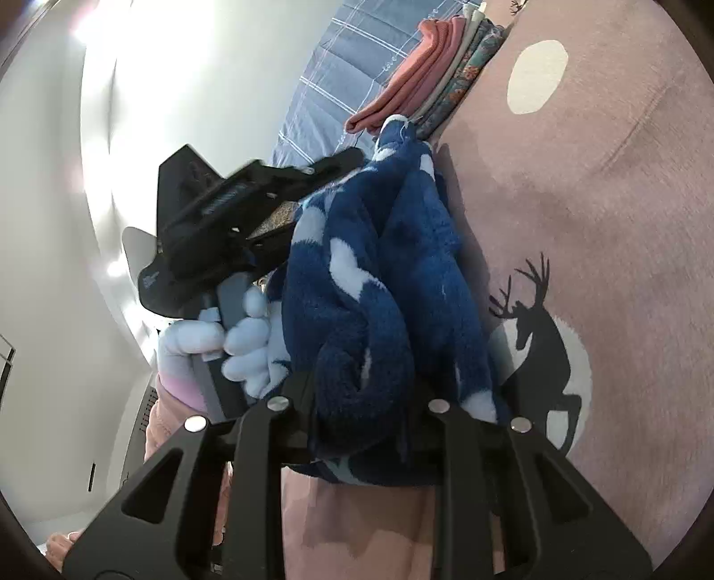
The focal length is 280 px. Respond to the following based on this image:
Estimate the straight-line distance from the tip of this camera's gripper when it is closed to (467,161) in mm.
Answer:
132

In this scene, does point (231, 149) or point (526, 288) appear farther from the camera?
point (231, 149)

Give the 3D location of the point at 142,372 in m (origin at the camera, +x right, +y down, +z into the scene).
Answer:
(-3.556, 1.477, 3.396)

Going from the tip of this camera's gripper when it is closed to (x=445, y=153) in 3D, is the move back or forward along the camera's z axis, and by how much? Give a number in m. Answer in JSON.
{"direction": "forward", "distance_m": 0.055}

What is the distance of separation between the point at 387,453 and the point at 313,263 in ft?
0.269

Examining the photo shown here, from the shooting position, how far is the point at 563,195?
7.0 cm

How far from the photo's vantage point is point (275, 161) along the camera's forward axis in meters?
1.252

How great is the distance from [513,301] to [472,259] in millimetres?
35

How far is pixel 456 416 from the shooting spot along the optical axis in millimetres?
69

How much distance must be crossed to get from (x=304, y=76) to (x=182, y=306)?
3.862ft

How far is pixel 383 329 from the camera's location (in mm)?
95

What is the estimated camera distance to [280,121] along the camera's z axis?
1.128 meters

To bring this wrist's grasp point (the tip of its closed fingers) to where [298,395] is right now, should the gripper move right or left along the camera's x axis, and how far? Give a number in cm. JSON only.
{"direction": "left", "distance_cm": 1.9}

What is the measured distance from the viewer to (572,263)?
0.062 m

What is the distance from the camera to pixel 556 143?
0.075m

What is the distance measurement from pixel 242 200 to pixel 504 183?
0.121 metres

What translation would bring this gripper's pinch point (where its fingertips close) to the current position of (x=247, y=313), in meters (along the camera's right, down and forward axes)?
(-0.064, -0.019, 0.022)

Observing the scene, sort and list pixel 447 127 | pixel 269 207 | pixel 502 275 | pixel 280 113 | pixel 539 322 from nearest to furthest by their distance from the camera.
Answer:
pixel 539 322
pixel 502 275
pixel 269 207
pixel 447 127
pixel 280 113

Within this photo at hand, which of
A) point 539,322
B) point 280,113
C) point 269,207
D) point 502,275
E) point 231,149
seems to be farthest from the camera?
point 231,149

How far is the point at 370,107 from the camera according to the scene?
0.771 feet

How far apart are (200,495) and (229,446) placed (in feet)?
0.064

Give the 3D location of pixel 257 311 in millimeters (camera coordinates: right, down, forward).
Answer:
(-57, 16, 151)

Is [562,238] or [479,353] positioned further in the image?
[479,353]

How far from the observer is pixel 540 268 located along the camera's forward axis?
7.5 centimetres

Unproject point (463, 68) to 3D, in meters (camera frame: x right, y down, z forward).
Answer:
(0.096, -0.191, 0.173)

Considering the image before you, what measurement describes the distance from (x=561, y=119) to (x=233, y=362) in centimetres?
20.2

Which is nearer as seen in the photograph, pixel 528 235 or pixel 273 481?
pixel 273 481
